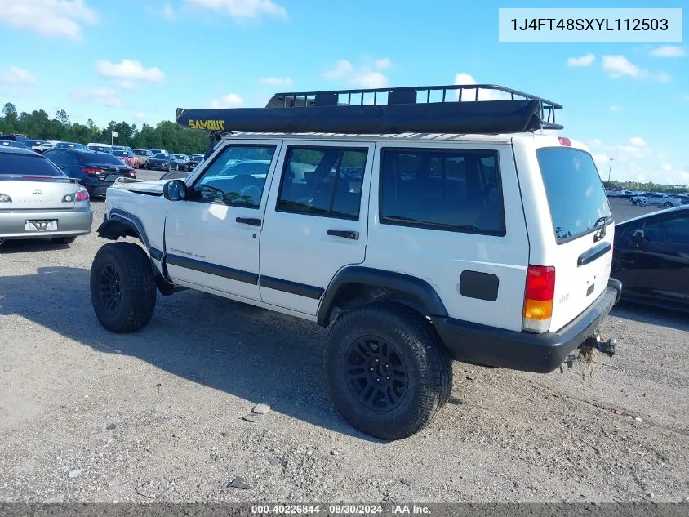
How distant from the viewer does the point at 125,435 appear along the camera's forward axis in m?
3.66

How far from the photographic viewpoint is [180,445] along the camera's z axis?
3.57 meters

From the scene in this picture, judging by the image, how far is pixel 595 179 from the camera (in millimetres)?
4471

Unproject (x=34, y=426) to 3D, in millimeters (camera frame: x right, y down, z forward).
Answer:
(-2025, 1099, 3734)

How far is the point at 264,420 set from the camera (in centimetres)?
396

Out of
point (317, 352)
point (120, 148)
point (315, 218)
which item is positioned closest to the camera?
point (315, 218)

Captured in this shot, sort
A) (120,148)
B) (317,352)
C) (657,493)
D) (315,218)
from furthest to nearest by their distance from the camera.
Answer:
(120,148) → (317,352) → (315,218) → (657,493)

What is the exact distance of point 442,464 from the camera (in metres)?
3.49

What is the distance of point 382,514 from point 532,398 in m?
1.99

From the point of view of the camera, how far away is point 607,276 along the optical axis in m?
4.54

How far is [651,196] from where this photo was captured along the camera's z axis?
180 ft

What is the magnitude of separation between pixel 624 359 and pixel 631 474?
7.22ft

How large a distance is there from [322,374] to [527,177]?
245 cm

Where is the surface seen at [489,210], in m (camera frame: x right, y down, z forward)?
(0.88, -0.29, 3.45)

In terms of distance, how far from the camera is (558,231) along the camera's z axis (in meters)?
3.40

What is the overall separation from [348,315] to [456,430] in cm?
109

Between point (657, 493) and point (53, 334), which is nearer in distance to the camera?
point (657, 493)

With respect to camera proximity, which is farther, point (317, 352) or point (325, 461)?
point (317, 352)

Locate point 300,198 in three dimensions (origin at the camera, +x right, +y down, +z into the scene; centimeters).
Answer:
(-33, -45, 433)

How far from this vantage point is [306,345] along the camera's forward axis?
551cm

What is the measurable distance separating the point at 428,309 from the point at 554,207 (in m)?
0.98

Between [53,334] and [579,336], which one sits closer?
[579,336]

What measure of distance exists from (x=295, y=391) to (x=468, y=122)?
7.86 ft
